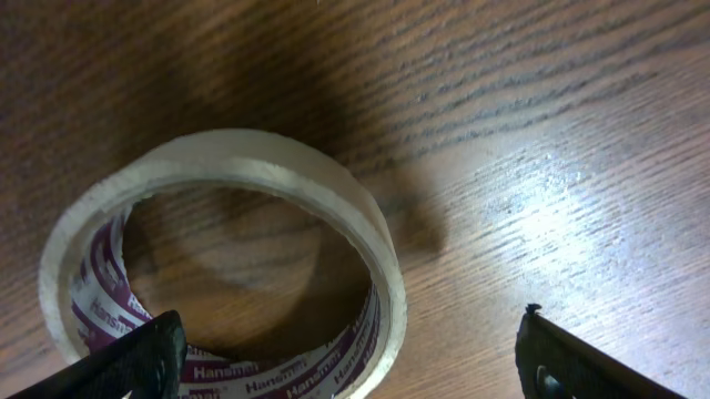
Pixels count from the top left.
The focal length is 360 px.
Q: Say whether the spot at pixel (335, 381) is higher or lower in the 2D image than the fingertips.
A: The spot at pixel (335, 381) is lower in the 2D image.
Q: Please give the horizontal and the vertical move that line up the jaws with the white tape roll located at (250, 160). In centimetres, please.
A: In the plane perpendicular to the gripper's axis, the tool must move to align with the white tape roll located at (250, 160) by 2.0 cm left and 4.8 cm up.
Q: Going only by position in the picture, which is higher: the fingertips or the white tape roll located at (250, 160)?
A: In the picture, the white tape roll located at (250, 160) appears higher than the fingertips.
